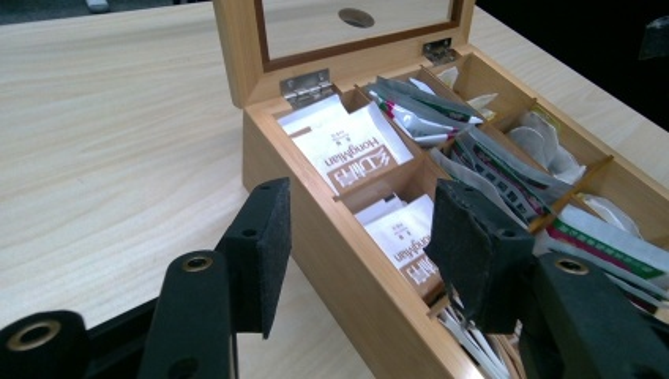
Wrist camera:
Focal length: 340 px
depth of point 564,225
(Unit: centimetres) 19.0 cm.
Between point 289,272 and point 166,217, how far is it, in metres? 0.091 m.
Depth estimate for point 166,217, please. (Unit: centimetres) 22.9 cm.
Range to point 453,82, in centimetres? 29.7 cm.
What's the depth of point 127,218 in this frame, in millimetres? 223 mm.
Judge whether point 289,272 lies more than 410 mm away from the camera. No.
